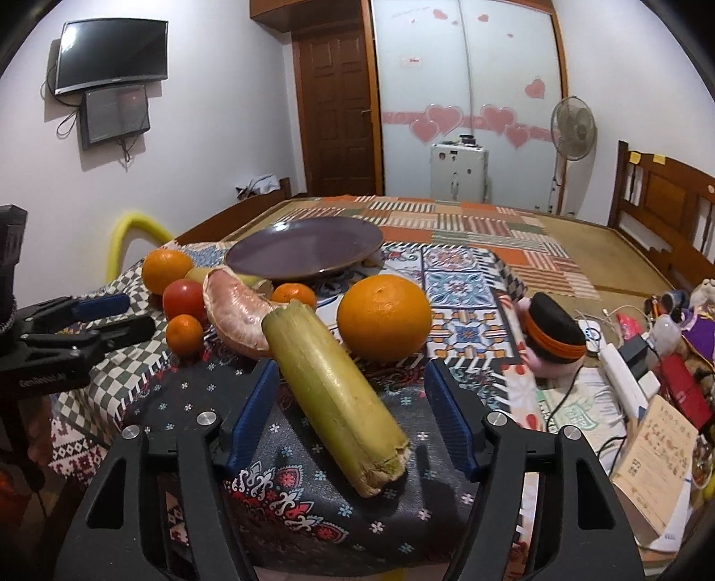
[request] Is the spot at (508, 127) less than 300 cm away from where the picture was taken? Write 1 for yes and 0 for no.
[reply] 1
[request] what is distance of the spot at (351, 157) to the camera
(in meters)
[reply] 2.58 m
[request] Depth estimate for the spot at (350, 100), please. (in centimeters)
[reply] 224 cm
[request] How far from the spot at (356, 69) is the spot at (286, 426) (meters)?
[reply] 2.97 m
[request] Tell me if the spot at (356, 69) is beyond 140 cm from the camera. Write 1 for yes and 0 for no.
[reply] 1
